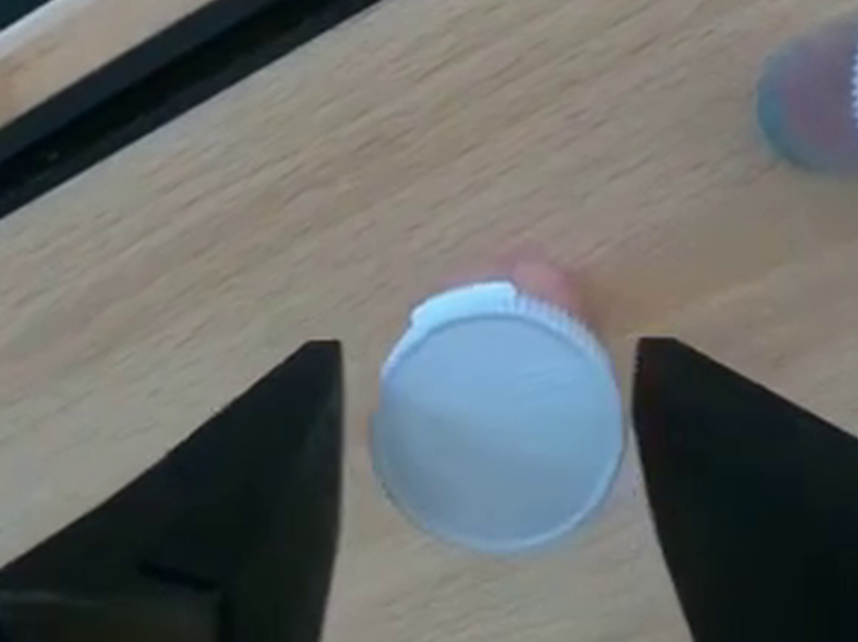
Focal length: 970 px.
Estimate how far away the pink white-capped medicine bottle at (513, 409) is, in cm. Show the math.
True size ≈ 2.7 cm
Edges: (377, 477), (610, 361)
Size in pixels = √((610 − 377)² + (477 − 361)²) = 260 px
Depth = focal length × true size ÷ size in pixels = 970 × 2.7 ÷ 260 = 10.1 cm
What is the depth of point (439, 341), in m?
0.10
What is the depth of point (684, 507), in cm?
9.1
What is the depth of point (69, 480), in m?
0.17
